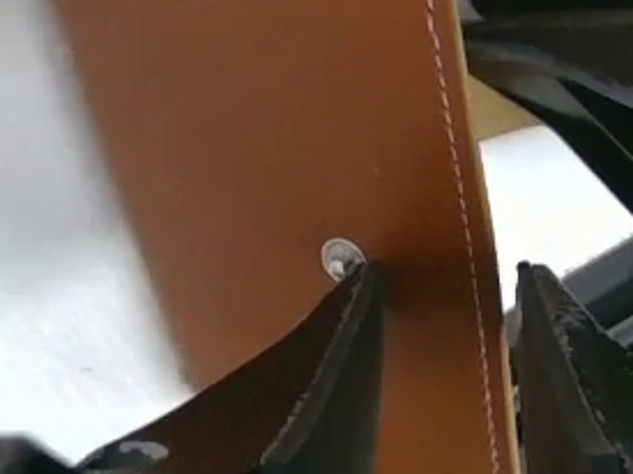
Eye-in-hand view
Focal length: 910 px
Prompt: Need the farther of the small metal snap located at column 341, row 258 and point column 443, row 40 from the camera.
Response: small metal snap located at column 341, row 258

Prompt: How far off is point column 459, row 185 from whoever took this picture? Report lengths in inches. A rough figure will do.
Response: 5

Prompt: What is the distance between the camera and point column 26, row 383? Report lengths in inches. A rough figure will do.
Response: 8

